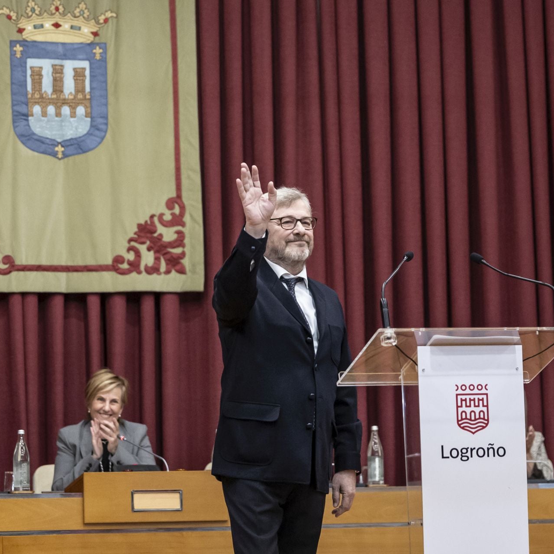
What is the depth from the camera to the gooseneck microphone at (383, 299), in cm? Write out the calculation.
Edges: (410, 251), (384, 328)
Real size parallel to the image plane ~ 21.6 cm
Apparent size = sqrt((410 - 384)**2 + (328 - 251)**2) = 81 px
Focal length ~ 1990 px
Depth = focal length * real size / apparent size = 1990 * 21.6 / 81 = 530.7 cm
